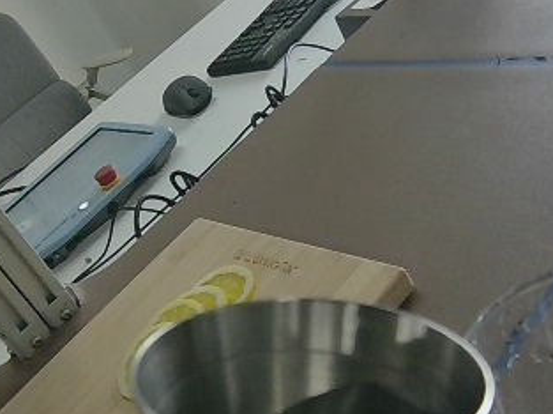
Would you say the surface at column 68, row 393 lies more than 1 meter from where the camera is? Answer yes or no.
no
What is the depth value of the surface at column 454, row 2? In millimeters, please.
Depth: 848 millimeters.
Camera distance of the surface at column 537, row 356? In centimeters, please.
Around 20.5 centimeters.
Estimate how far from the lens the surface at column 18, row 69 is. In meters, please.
It's roughly 2.176 meters from the lens.
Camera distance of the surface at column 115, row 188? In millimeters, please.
I'd estimate 1069 millimeters.
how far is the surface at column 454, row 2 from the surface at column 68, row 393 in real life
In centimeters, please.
Roughly 54.4 centimeters in a straight line.
